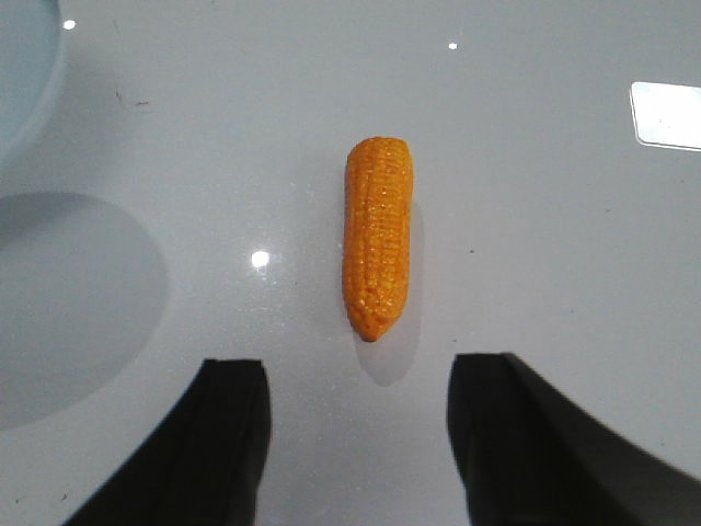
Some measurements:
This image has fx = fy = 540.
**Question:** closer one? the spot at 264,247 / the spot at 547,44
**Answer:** The closer one is the spot at 264,247.

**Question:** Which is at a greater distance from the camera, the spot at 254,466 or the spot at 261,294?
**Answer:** That's the spot at 261,294.

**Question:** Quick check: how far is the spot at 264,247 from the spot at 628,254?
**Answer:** Best guess: 9.2 inches.

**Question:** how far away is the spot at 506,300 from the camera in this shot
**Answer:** It's roughly 13.0 inches from the lens.

